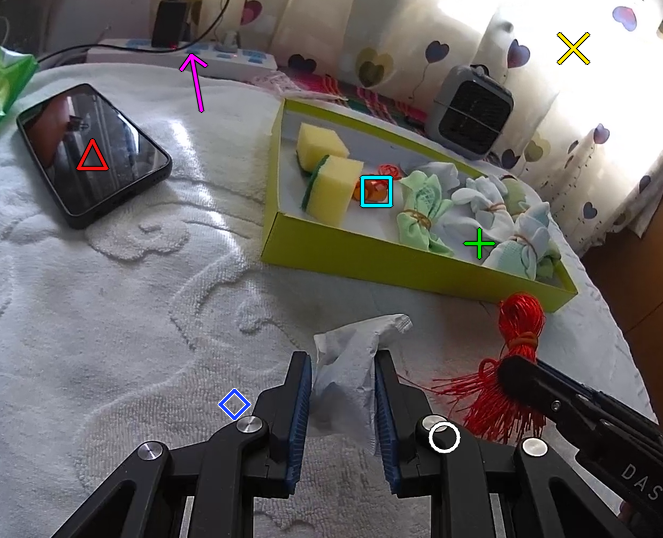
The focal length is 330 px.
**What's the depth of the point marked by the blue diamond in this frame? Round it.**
5 inches

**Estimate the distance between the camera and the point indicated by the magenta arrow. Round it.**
12 inches

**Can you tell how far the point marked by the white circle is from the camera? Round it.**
3 inches

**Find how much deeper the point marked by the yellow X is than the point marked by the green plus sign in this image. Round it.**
7 inches

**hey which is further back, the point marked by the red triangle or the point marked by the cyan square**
The point marked by the cyan square

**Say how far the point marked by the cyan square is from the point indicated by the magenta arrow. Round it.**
12 inches

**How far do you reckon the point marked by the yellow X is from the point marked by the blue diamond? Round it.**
31 inches

